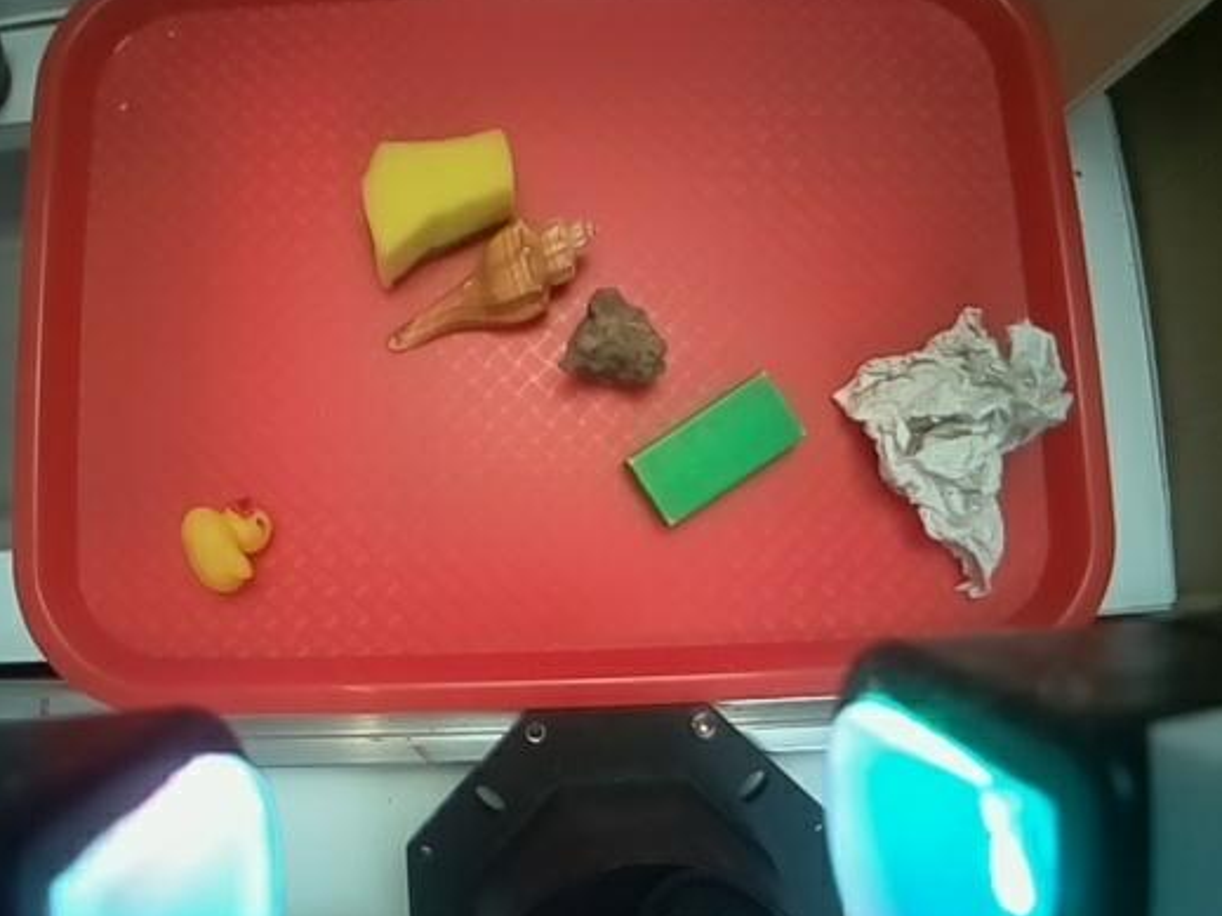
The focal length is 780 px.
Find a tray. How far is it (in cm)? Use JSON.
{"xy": [547, 594], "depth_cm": 28.8}
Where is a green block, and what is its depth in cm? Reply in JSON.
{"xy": [714, 446], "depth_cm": 28.0}
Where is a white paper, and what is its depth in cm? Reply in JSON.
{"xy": [961, 432], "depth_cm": 27.1}
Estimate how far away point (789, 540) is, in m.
0.291
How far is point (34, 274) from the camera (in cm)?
27.8
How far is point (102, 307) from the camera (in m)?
0.291
